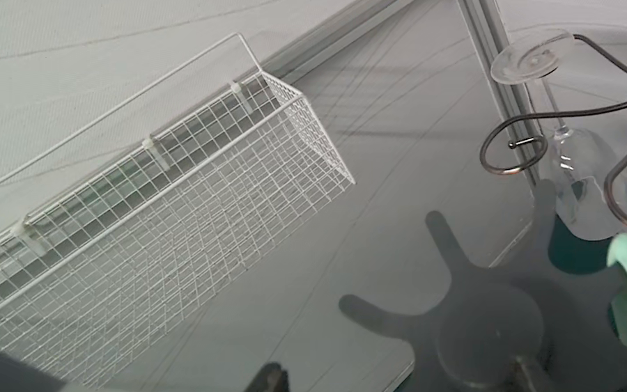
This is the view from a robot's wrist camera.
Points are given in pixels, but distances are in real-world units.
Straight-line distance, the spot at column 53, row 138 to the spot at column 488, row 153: 0.499 metres.
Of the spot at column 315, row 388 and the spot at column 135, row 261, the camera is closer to the spot at column 135, row 261.
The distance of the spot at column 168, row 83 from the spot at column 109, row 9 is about 0.078 metres.
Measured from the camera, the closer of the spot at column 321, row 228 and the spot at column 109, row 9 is the spot at column 109, row 9.
